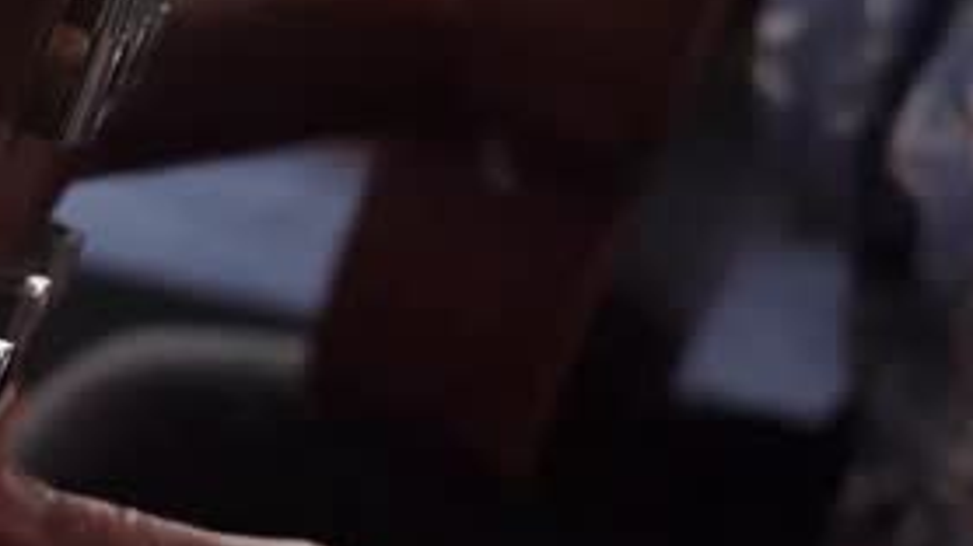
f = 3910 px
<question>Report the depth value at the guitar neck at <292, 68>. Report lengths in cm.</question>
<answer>118.1 centimetres</answer>
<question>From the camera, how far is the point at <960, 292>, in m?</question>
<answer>1.189 metres</answer>
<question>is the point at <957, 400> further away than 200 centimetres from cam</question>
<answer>no</answer>
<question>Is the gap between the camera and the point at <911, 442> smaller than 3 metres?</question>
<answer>yes</answer>
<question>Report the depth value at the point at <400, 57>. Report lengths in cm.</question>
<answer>124.8 centimetres</answer>
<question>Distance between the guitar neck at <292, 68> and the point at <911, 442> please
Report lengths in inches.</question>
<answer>9.1 inches</answer>
